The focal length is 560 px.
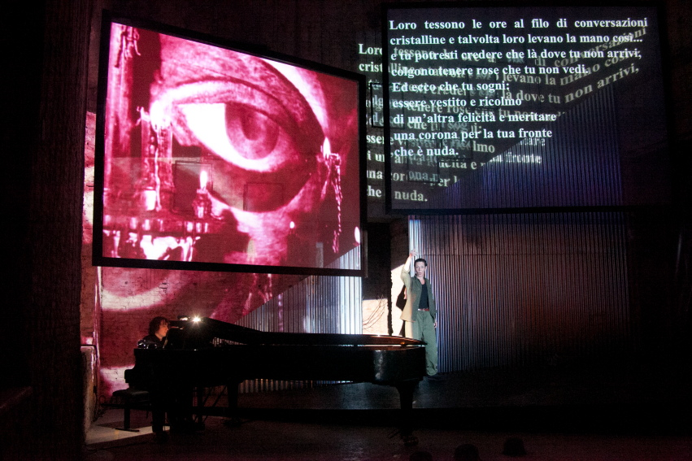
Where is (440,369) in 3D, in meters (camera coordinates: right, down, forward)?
(1.14, 1.68, 6.73)

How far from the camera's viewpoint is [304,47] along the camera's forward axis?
281 inches

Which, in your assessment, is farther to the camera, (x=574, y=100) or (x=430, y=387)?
(x=574, y=100)

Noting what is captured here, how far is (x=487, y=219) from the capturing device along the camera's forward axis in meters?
7.05

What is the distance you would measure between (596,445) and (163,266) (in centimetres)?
370

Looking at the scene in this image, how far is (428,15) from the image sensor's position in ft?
23.0

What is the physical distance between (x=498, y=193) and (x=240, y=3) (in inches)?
158

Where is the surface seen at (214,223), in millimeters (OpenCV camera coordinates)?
(-1228, -68, 5207)

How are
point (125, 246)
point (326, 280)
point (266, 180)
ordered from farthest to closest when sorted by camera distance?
point (326, 280)
point (266, 180)
point (125, 246)

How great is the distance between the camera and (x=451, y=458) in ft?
12.1

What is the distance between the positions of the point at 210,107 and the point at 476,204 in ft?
11.1

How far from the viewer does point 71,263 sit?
2.80 m

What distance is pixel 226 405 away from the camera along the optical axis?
5668mm

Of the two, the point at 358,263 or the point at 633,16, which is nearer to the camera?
the point at 358,263

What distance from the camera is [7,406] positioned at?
1721mm

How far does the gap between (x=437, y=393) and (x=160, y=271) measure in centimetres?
318

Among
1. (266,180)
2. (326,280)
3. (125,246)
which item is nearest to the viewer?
(125,246)

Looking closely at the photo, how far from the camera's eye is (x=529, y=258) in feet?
23.0

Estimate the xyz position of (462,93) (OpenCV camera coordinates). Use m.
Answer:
(1.42, -1.67, 6.83)

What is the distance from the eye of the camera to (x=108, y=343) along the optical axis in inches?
230

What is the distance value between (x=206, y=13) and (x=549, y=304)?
5.61 metres

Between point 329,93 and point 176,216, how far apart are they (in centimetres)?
223

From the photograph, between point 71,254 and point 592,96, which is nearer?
point 71,254
